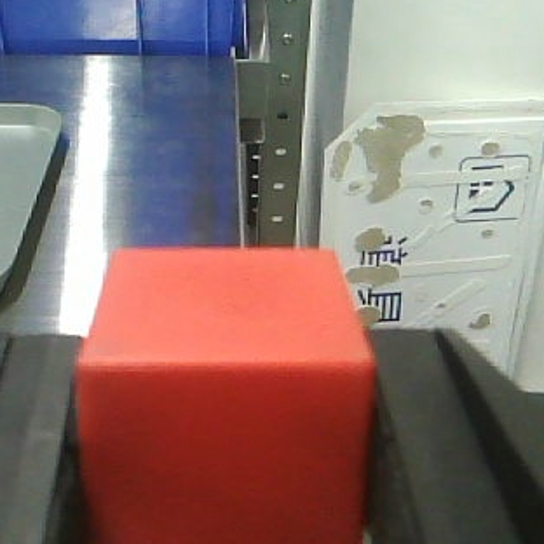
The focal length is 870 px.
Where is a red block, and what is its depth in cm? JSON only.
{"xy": [227, 360], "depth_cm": 8.7}
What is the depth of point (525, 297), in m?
1.227
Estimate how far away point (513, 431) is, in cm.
8.1
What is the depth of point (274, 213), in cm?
106.4
